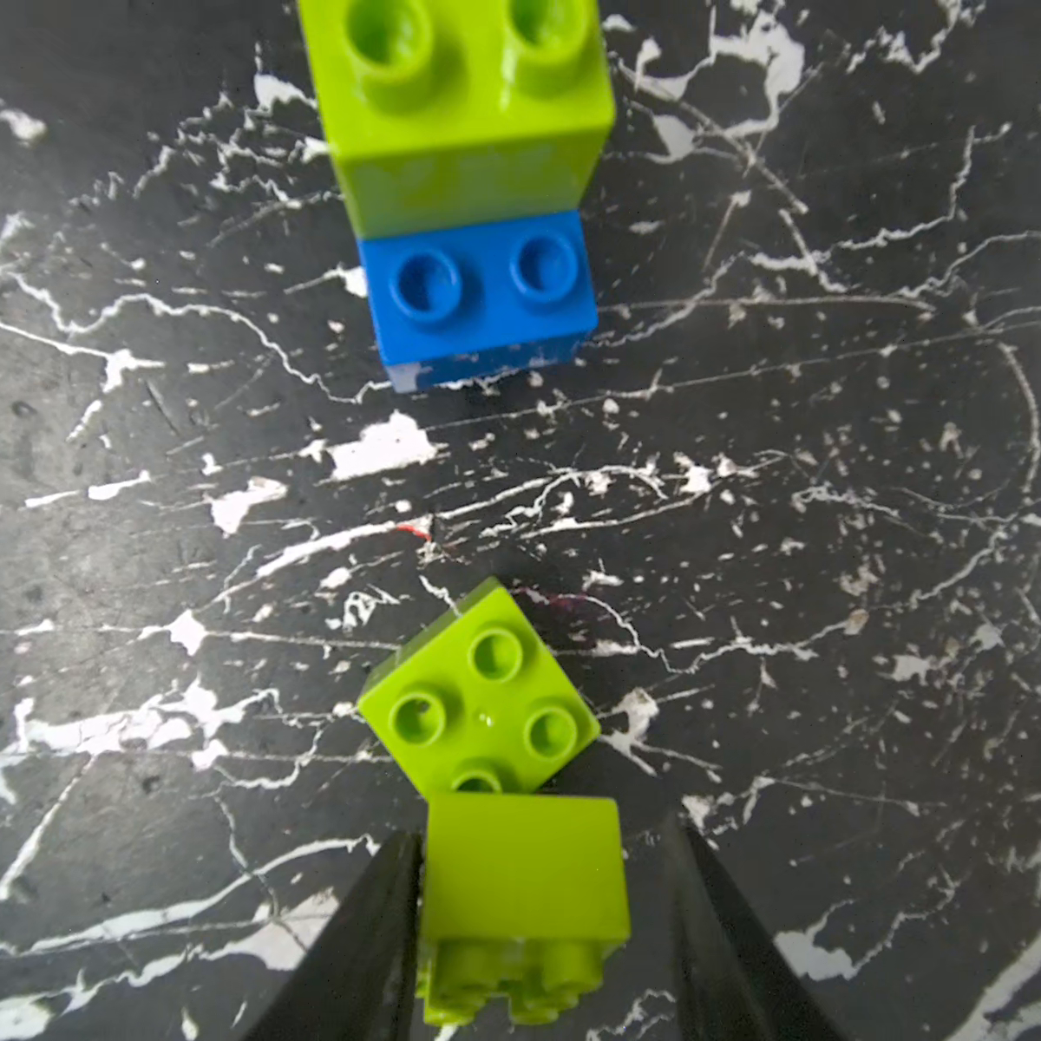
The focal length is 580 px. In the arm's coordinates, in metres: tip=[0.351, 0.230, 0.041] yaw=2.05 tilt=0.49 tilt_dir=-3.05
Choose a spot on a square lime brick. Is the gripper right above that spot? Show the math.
Square lime brick: at (475, 710)
Spot straight below the gripper: (551, 860)
Gap right in the picture ≈ -0.012 m
Gap up in the picture ≈ 0.021 m
Picture right, in the arm's axes = (cos(yaw), sin(yaw)) = (cos(2.05), sin(2.05)) = (-0.461, 0.887)
Picture up, in the arm's axes = (-sin(yaw), cos(yaw)) = (-0.887, -0.461)
Move = gap right × picture right + gap up × picture up = -0.012 × (-0.461, 0.887) + 0.021 × (-0.887, -0.461) = (-0.013, -0.020) m
New position = tip + move = (0.351, 0.230) + (-0.013, -0.020) = (0.338, 0.210) m
Length of the move = √((-0.013)² + (-0.020)²) = 0.024 m
Lined up (within 0.02 m)? 0.024 ≥ 0.02, so no
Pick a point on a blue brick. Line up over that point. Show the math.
Blue brick: at (481, 294)
Spot straight below the gripper: (551, 860)
Gap right in the picture ≈ -0.013 m
Gap up in the picture ≈ 0.081 m
Picture right, in the arm's axes = (cos(yaw), sin(yaw)) = (cos(2.05), sin(2.05)) = (-0.461, 0.887)
Picture up, in the arm's axes = (-sin(yaw), cos(yaw)) = (-0.887, -0.461)
Move = gap right × picture right + gap up × picture up = -0.013 × (-0.461, 0.887) + 0.081 × (-0.887, -0.461) = (-0.066, -0.049) m
New position = tip + move = (0.351, 0.230) + (-0.066, -0.049) = (0.285, 0.181) m
Length of the move = √((-0.066)² + (-0.049)²) = 0.082 m
Lined up already (within 0.02 m)? 0.082 ≥ 0.02, so no
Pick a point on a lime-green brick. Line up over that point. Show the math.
Lime-green brick: at (463, 92)
Spot straight below the gripper: (551, 860)
Gap right in the picture ≈ -0.016 m
Gap up in the picture ≈ 0.094 m
Picture right, in the arm's axes = (cos(yaw), sin(yaw)) = (cos(2.05), sin(2.05)) = (-0.461, 0.887)
Picture up, in the arm's axes = (-sin(yaw), cos(yaw)) = (-0.887, -0.461)
Move = gap right × picture right + gap up × picture up = -0.016 × (-0.461, 0.887) + 0.094 × (-0.887, -0.461) = (-0.076, -0.058) m
New position = tip + move = (0.351, 0.230) + (-0.076, -0.058) = (0.275, 0.172) m
Length of the move = √((-0.076)² + (-0.058)²) = 0.096 m
Lined up already (within 0.02 m)? 0.096 ≥ 0.02, so no
